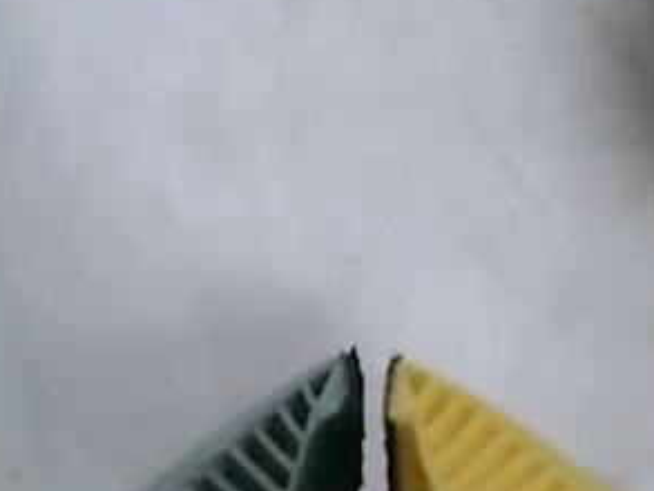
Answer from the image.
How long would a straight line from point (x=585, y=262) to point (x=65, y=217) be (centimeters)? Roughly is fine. It's about 7 cm.
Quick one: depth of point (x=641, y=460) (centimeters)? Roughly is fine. 13 cm.
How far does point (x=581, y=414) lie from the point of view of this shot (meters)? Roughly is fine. About 0.13 m from the camera.
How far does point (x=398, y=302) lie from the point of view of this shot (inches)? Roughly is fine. About 5 in from the camera.
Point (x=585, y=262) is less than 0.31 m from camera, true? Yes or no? yes
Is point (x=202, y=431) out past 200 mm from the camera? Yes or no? no
